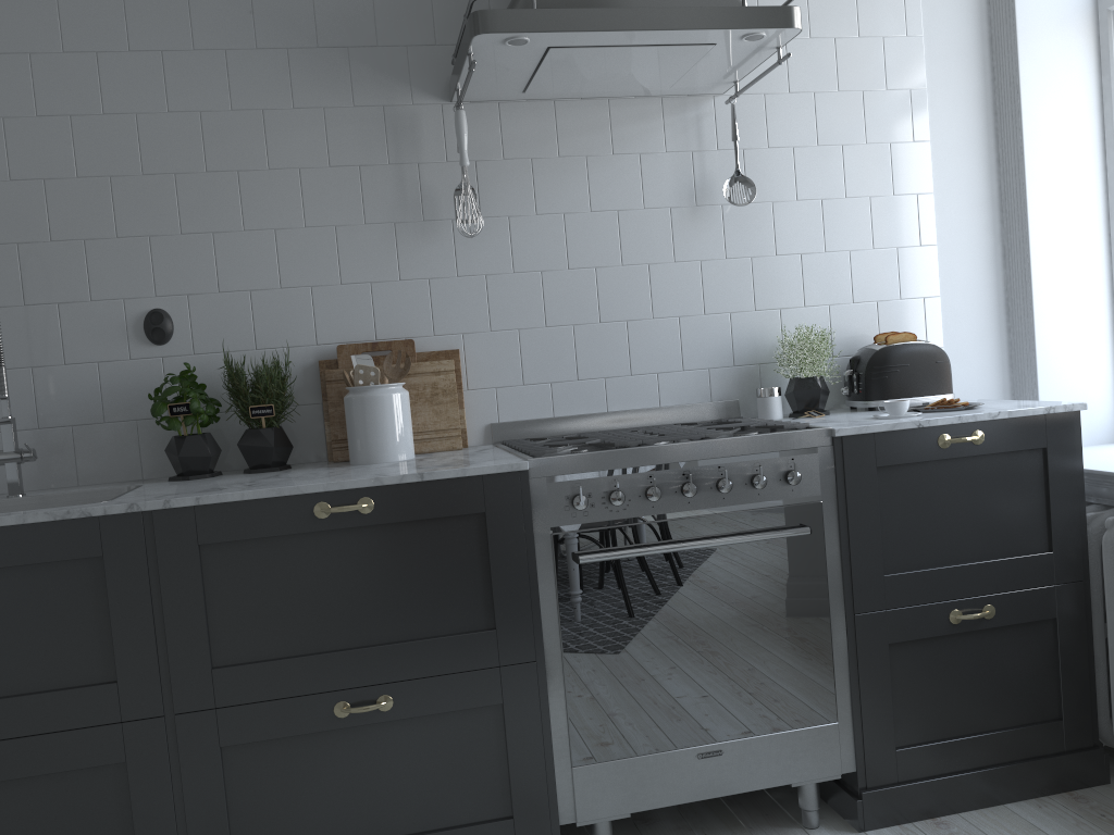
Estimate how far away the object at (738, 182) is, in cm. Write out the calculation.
Edge pixels: (733, 101), (732, 205)
Physical size ≈ 30.9 cm
Apparent size = √((733 − 732)² + (205 − 101)²) = 104 px
Focal length ≈ 960 px
Depth = focal length × physical size / apparent size = 960 × 30.9 / 104 = 285.2 cm
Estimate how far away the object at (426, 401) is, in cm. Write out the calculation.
Edge pixels: (323, 412), (463, 399)
Physical size ≈ 39.9 cm
Apparent size = √((463 − 323)² + (412 − 399)²) = 141 px
Depth = focal length × physical size / apparent size = 960 × 39.9 / 141 = 271.7 cm
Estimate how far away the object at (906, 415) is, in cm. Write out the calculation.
Edge pixels: (871, 416), (921, 414)
Physical size ≈ 13.5 cm
Apparent size = √((921 − 871)² + (416 − 414)²) = 50 px
Depth = focal length × physical size / apparent size = 960 × 13.5 / 50 = 259.2 cm
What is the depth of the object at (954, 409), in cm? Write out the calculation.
Edge pixels: (909, 407), (980, 406)
Physical size ≈ 19.8 cm
Apparent size = √((980 − 909)² + (407 − 406)²) = 71 px
Depth = focal length × physical size / apparent size = 960 × 19.8 / 71 = 267.7 cm
